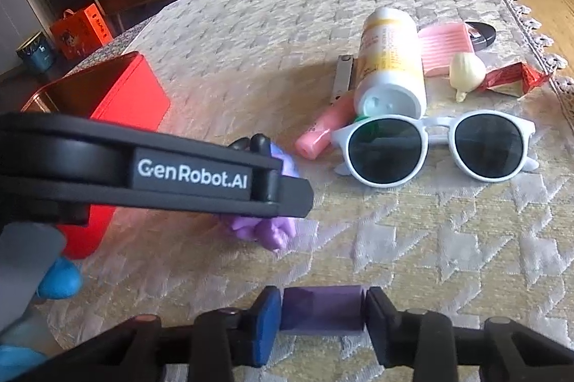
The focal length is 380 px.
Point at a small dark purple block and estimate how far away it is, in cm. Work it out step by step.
Pixel: (311, 310)
Opposite edges: (321, 287), (322, 335)
Size in pixels = sqrt((322 - 321)^2 + (335 - 287)^2) = 48 px
True size ≈ 1.8 cm
Depth = focal length * true size / size in pixels = 380 * 1.8 / 48 = 14.2 cm
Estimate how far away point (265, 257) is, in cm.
20.5
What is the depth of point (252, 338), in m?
0.090
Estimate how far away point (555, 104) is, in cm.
22.8
